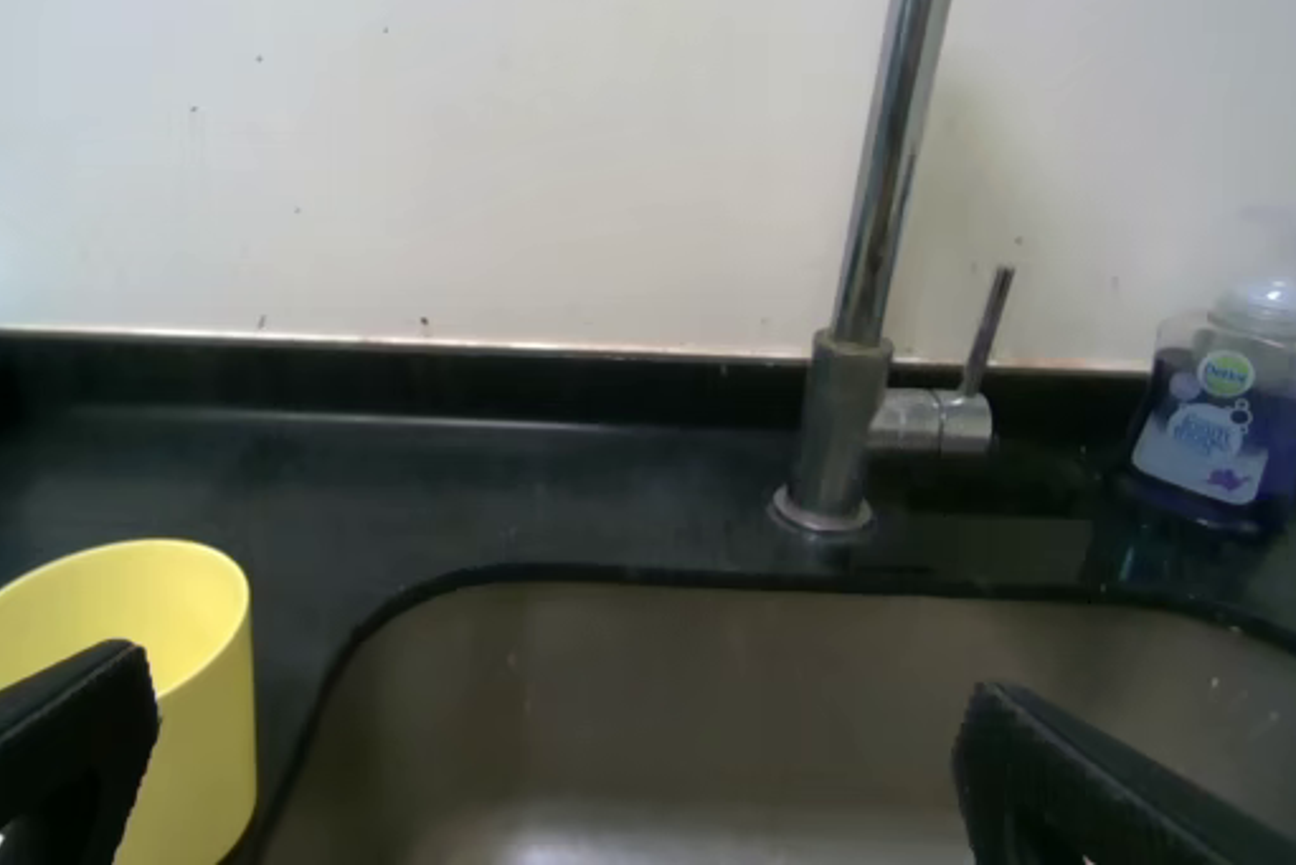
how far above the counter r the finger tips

0.170m

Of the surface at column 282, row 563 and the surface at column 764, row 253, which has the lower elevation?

the surface at column 282, row 563

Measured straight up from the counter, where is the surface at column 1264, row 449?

0.045m

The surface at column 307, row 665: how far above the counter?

0.000m

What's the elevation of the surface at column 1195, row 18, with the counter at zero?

0.238m

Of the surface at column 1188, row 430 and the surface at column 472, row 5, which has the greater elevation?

the surface at column 472, row 5

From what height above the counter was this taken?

0.246m

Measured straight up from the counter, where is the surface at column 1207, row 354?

0.085m

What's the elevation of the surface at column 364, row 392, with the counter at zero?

0.018m

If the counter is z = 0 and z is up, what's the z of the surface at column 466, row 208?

0.127m

